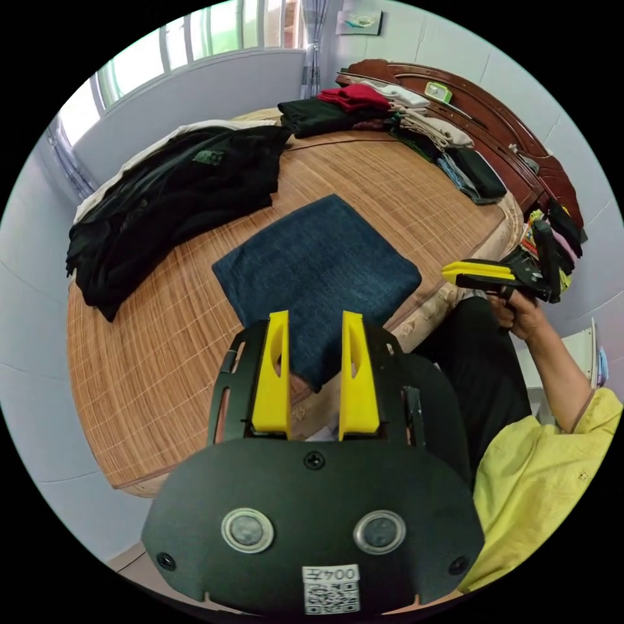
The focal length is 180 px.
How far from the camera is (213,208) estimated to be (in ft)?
1.604

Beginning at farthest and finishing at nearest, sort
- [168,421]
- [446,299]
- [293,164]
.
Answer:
[293,164] → [446,299] → [168,421]

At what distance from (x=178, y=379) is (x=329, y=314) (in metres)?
0.425

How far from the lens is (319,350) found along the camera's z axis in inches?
14.82

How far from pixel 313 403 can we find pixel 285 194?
2.253 feet

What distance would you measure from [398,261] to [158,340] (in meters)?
0.700

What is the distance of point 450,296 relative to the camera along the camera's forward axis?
0.503 m

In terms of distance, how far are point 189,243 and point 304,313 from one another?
48.6 centimetres

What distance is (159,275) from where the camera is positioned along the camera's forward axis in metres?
0.475

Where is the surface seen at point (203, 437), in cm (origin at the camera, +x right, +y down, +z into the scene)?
(-27.8, 29.9, 35.4)

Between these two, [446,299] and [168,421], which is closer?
[168,421]

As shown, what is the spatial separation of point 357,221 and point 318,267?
18.4cm

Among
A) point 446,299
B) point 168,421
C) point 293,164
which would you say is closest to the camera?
point 168,421

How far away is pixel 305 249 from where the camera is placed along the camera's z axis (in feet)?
1.388

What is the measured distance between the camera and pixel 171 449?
331 mm

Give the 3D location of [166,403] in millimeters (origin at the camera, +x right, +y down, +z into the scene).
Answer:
(-400, 229, 369)

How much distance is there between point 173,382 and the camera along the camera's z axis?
0.388 metres

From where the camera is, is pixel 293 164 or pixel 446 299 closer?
pixel 446 299

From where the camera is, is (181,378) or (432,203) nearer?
(181,378)

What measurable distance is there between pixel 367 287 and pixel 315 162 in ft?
2.280

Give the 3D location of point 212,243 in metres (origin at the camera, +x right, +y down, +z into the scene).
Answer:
(-0.328, -0.243, 0.513)

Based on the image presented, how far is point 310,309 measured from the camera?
0.401 m

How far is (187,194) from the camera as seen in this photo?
0.432 metres
